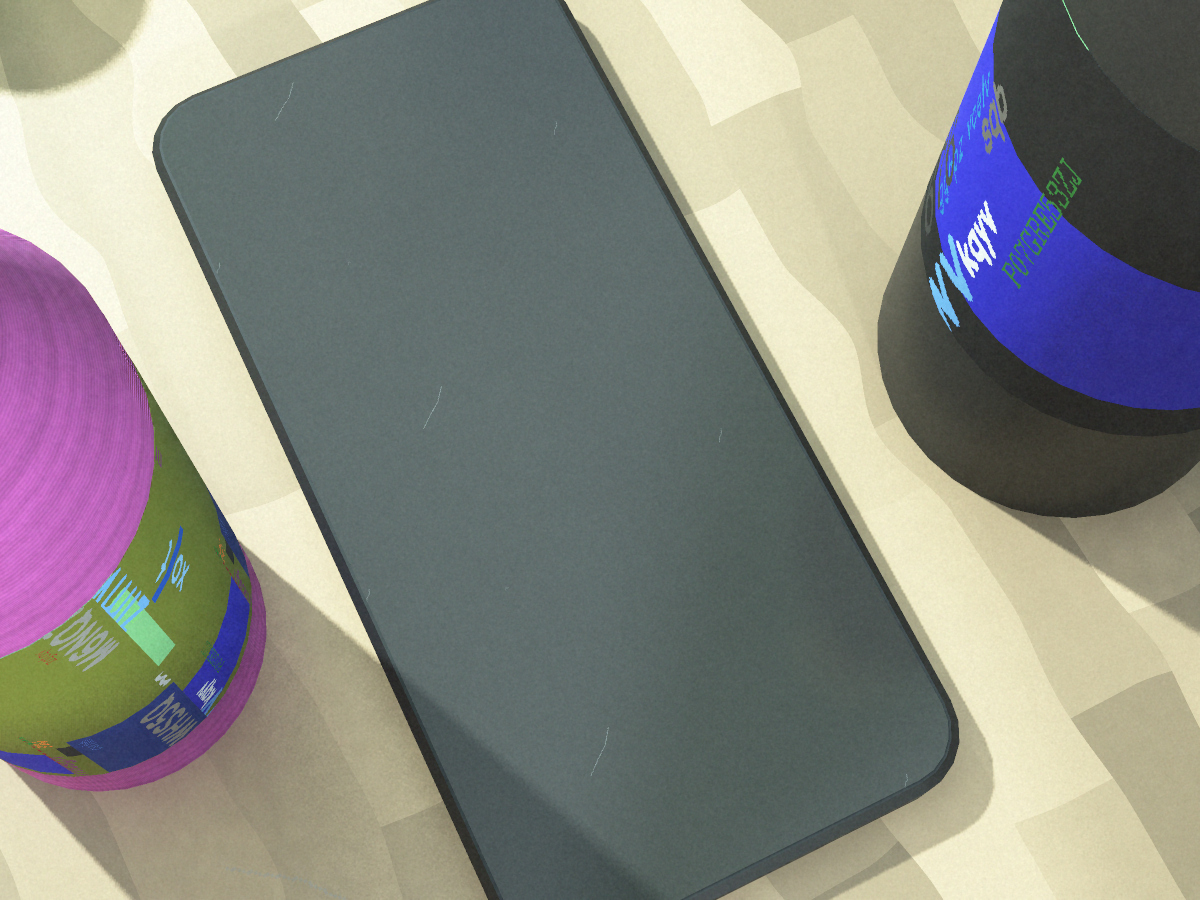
1. What's the range from the camera to the spot at (x=995, y=799) in centimetres? Leave out the unit.
28
2. Along the viewing direction, how far away is the spot at (x=627, y=383) in centimetres? Leave out the unit.
30
3. what's the real distance the spot at (x=947, y=806) to the spot at (x=614, y=145)
Report lengths in centimetres. Leave out the unit.
12
4. What's the straight distance from the spot at (x=82, y=788) over to the spot at (x=401, y=657) in centimetres? Leave out the unit.
5
5. Estimate the distance that separates the spot at (x=995, y=799) and the spot at (x=581, y=779). Report lengths in centimetres. Leave out the unit.
6
